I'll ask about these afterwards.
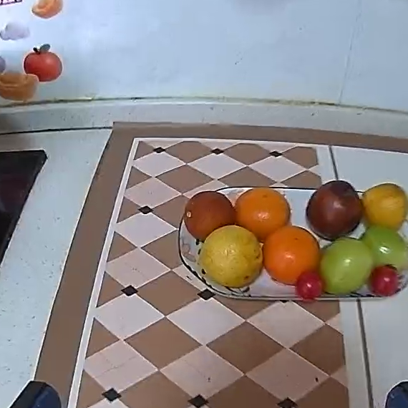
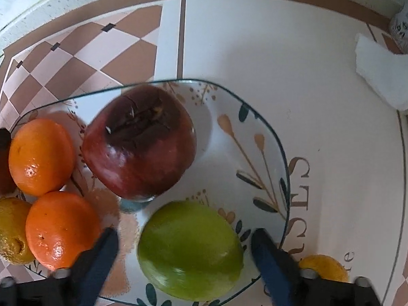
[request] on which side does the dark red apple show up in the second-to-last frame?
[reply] Right.
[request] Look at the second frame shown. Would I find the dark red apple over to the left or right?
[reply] Left.
